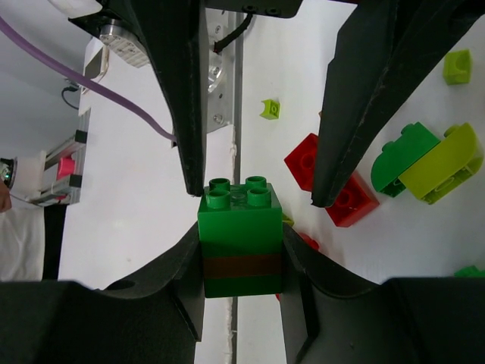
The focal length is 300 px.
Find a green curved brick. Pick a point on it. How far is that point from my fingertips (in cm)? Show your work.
Where the fingertips would meet: at (242, 229), depth ≈ 14.9 cm
Green curved brick: at (417, 140), depth ≈ 18.3 cm
Forward = object depth − fingertip depth = 18.3 − 14.9 = 3.4 cm
Right of the fingertips ≈ 10.7 cm
Down from the fingertips ≈ -4.9 cm
Straight-line distance = √(forward² + right² + down²) = √(3.4² + 10.7² + (-4.9)²) = 12.2 cm
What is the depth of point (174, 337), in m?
0.07
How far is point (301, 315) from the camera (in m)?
0.08
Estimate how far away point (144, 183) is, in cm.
47.6
